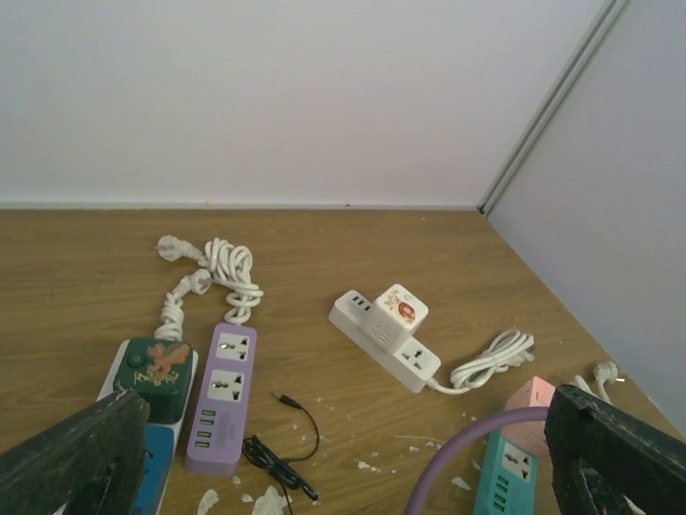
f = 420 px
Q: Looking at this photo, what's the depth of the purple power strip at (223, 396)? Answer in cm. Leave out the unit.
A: 42.5
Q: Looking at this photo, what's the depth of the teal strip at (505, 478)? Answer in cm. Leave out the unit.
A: 45.5
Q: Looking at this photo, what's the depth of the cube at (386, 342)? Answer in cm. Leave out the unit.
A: 52.2
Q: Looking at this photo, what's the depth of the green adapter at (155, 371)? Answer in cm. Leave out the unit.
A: 36.1
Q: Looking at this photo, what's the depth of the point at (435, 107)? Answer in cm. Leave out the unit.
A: 74.9
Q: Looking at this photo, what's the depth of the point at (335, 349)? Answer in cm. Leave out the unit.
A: 55.1
